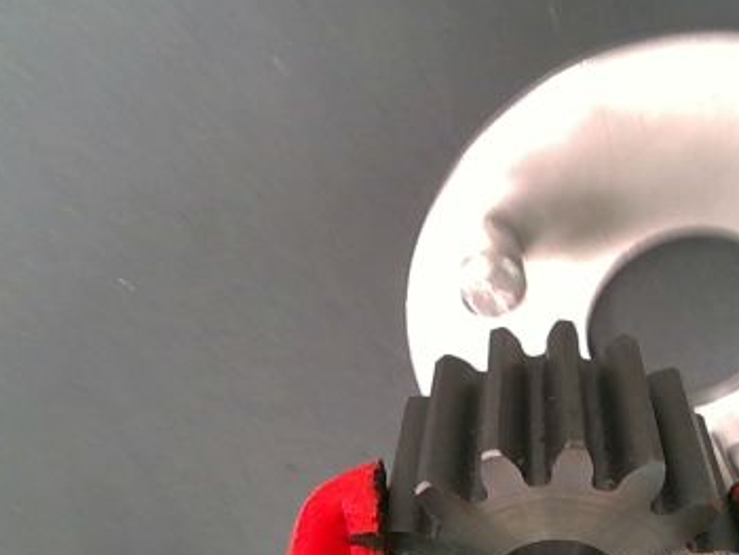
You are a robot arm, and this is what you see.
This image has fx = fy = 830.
Prompt: the depth at pixel 588,296? I need it in cm. Roughly is fine.
Response: 20

Prompt: Depth to pixel 383,397, please. I need it in cm. Roughly is fine.
Response: 23

Prompt: Which has the lower depth value, pixel 239,250 or pixel 630,55?
Response: pixel 630,55

